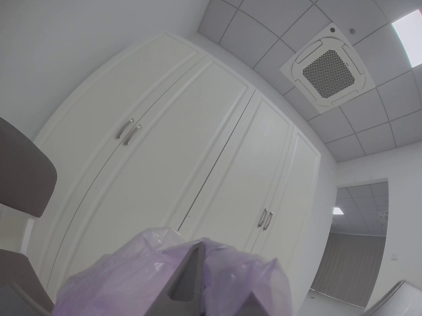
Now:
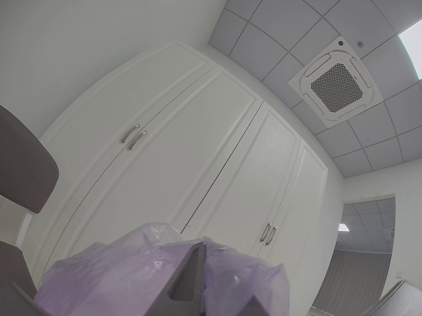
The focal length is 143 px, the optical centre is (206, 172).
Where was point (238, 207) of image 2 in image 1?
[236, 194]
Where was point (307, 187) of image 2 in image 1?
[301, 173]
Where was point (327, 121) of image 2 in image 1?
[319, 107]
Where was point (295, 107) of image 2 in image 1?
[287, 93]
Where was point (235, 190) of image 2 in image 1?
[231, 178]
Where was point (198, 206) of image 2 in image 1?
[196, 195]
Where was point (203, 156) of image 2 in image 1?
[199, 146]
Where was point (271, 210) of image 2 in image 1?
[267, 196]
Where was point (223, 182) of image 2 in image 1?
[219, 171]
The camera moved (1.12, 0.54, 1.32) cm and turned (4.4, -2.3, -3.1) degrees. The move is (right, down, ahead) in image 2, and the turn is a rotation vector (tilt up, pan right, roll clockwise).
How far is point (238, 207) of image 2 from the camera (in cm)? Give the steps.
Same point in image 1: (236, 194)
Lens distortion: small
With the camera's turn undone = (236, 194) rotated by (-4.4, 2.3, 3.1) degrees = (241, 207)
Disparity in x = 241 - 238 = 3 px, too small to triangulate
Estimated depth ≈ 65.2 cm
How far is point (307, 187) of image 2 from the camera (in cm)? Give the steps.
Same point in image 1: (301, 173)
Lens distortion: too large to triangulate
Estimated depth ≈ 83.9 cm
